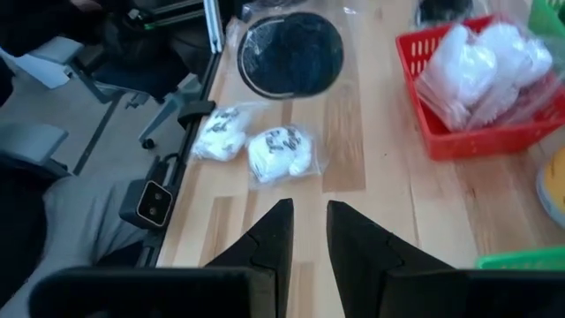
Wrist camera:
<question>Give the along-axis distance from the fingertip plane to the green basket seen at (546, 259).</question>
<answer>5.3 cm</answer>
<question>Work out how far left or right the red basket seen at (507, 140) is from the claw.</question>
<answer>right 18.8 cm</answer>
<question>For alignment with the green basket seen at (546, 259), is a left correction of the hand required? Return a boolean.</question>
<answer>false</answer>
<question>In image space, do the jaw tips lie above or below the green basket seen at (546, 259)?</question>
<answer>above</answer>
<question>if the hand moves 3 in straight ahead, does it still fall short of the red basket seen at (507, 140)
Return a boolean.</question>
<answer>true</answer>
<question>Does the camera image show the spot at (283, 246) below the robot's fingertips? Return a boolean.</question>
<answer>true</answer>
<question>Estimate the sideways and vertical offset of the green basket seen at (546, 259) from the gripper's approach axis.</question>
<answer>right 15.8 cm and down 6.8 cm</answer>
